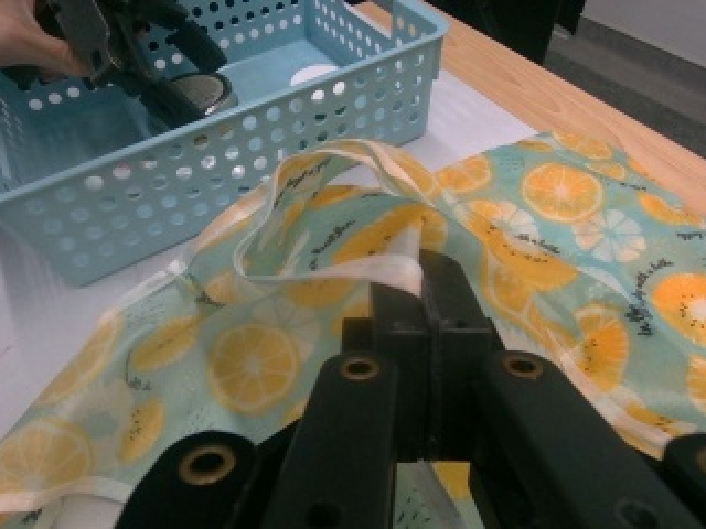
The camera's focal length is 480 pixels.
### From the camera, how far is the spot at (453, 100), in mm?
395 mm

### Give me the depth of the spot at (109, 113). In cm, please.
41 cm

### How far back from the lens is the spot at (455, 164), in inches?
13 in

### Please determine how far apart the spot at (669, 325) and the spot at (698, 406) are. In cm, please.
5 cm

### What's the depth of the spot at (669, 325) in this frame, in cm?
25 cm

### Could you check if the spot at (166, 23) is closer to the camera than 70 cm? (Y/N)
Y

